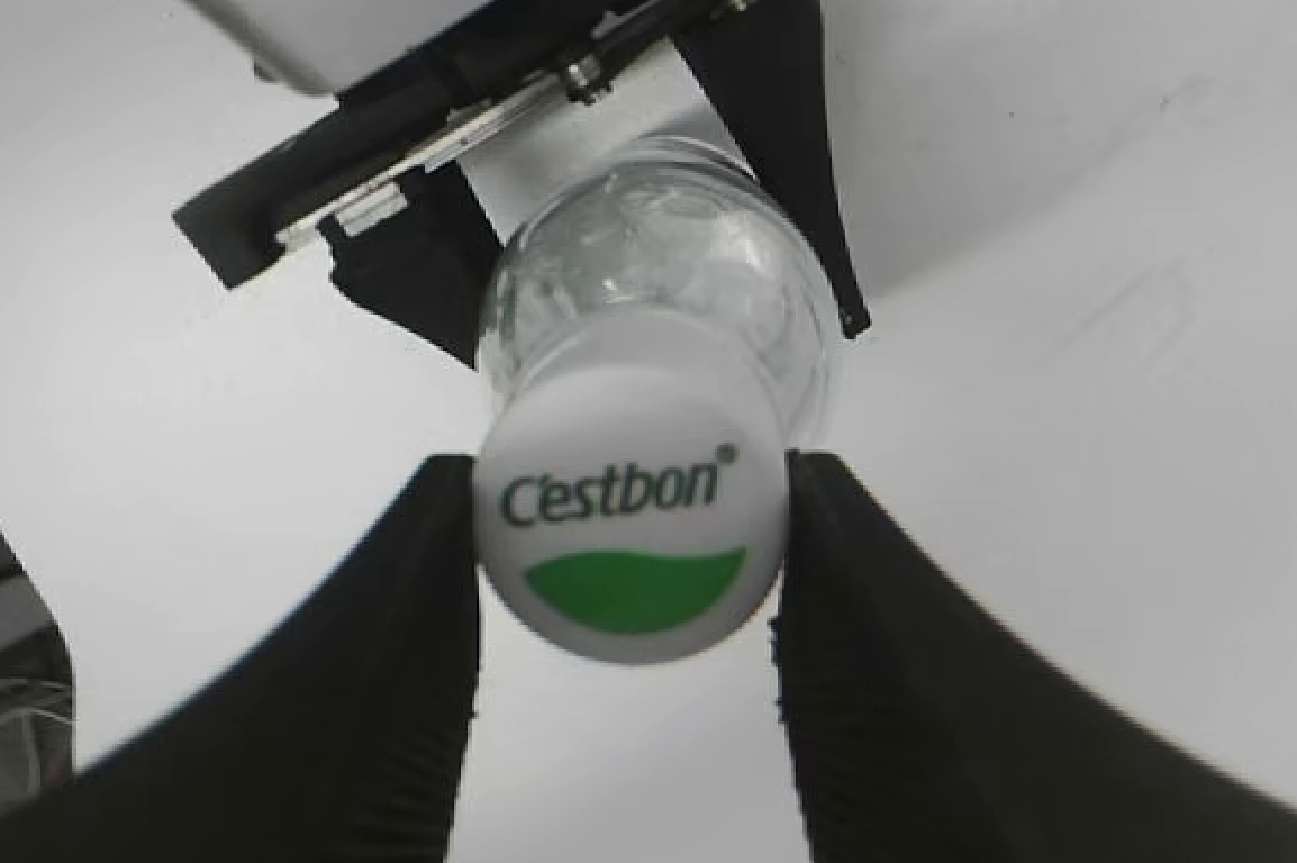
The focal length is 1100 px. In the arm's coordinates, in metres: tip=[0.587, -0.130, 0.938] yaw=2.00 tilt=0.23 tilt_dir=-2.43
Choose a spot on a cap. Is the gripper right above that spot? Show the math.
Cap: pixel (628, 524)
Where the gripper would land: (632, 545)
Gap right in the image ≈ 0.001 m
Gap up in the image ≈ 0.009 m
Image right, in the arm's axes = (cos(yaw), sin(yaw)) = (cos(2.00), sin(2.00)) = (-0.416, 0.909)
Image up, in the arm's axes = (-sin(yaw), cos(yaw)) = (-0.909, -0.416)
Move = gap right × image right + gap up × image up = 0.001 × (-0.416, 0.909) + 0.009 × (-0.909, -0.416) = (-0.009, -0.003) m
New position = tip + move = (0.587, -0.130) + (-0.009, -0.003) = (0.578, -0.133) m
Length of the move = √((-0.009)² + (-0.003)²) = 0.009 m
Lined up (within 0.02 m)? 0.009 < 0.02, so yes
